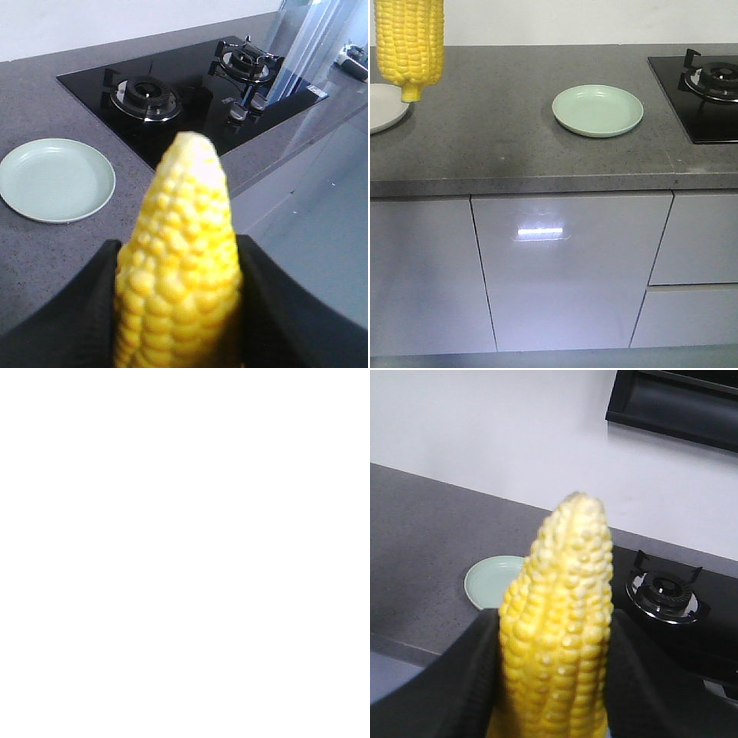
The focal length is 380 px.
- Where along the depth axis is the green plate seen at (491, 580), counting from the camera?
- Around 0.810 m.
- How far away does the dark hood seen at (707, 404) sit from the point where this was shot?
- Around 0.871 m.
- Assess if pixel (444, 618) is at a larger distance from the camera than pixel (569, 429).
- No.
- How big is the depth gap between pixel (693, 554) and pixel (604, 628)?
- Around 0.964 m.
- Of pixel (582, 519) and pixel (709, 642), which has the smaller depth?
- Pixel (582, 519).
